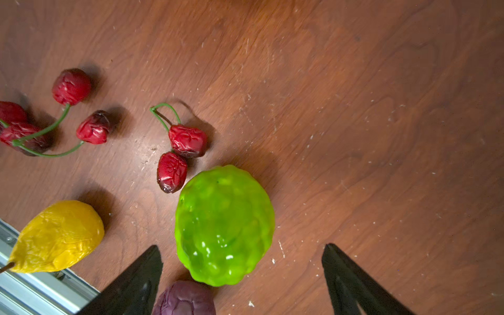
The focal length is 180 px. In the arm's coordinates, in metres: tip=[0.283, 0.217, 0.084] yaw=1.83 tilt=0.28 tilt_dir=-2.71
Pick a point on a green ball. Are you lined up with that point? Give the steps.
Green ball: at (224, 217)
Where the gripper would land: (241, 241)
Gap right in the image: about -0.010 m
Gap up in the image: about 0.012 m
Image right, in the arm's axes = (cos(yaw), sin(yaw)) = (cos(1.83), sin(1.83)) = (-0.256, 0.967)
Image up, in the arm's axes = (-sin(yaw), cos(yaw)) = (-0.967, -0.256)
Move = gap right * image right + gap up * image up = -0.010 * (-0.256, 0.967) + 0.012 * (-0.967, -0.256) = (-0.009, -0.013) m
New position = tip + move = (0.283, 0.217) + (-0.009, -0.013) = (0.274, 0.204) m
Distance to move = sqrt((-0.009)^2 + (-0.013)^2) = 0.016 m
Lined up (within 0.02 m)? 0.016 < 0.02, so yes
